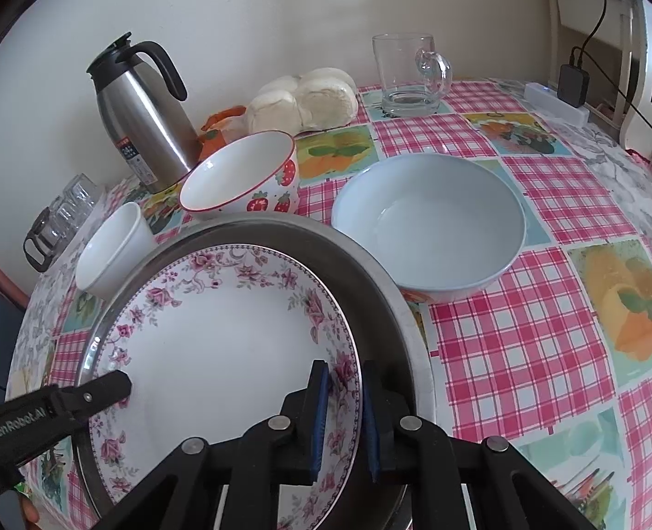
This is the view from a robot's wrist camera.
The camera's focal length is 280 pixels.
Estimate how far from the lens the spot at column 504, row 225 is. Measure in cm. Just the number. 14.5
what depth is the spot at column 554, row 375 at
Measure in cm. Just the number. 12.1
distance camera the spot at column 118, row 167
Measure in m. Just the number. 0.542
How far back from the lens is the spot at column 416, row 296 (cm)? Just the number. 12.9
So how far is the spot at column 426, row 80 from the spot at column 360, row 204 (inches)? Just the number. 9.8
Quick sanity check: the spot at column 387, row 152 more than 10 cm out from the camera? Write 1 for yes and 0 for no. 1
